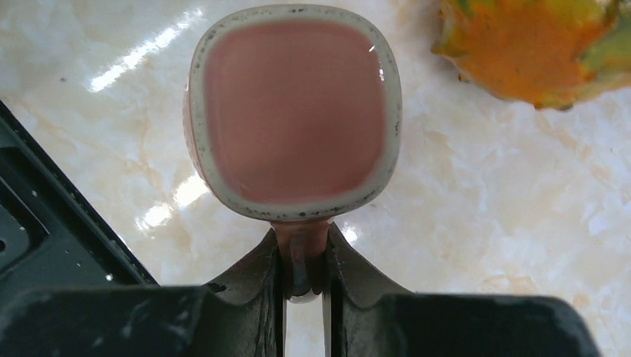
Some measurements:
Operator: Quick one: the spot at <344, 290> nearer the lens than the black base rail at <45, 223>?
[1] Yes
[2] No
Robot: [1]
Operator: Quick one: the spot at <456, 116> nearer the lens than the spot at <269, 136>?
[1] No
[2] Yes
Robot: [1]
Operator: Quick one: the pink mug at <294, 111> nearer the lens than the spot at <80, 120>?
[1] No
[2] Yes
Robot: [2]
Operator: Quick one: the spot at <586, 246> nearer the lens than the spot at <223, 290>?
[1] Yes
[2] No
Robot: [2]
Operator: Depth reading at the spot at <94, 94>?
[1] 16.1 cm
[2] 3.8 cm
[3] 10.0 cm
[4] 6.2 cm
Robot: [1]
